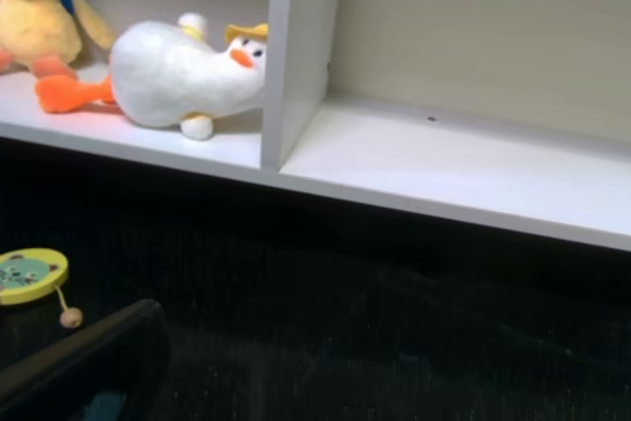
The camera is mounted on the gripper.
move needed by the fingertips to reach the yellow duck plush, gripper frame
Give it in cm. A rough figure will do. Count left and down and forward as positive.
30, -2, 32

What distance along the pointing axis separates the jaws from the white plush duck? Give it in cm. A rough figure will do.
23

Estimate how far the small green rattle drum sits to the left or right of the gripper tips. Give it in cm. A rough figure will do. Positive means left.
24

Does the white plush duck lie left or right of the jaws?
left

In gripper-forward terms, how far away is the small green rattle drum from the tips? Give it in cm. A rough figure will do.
15

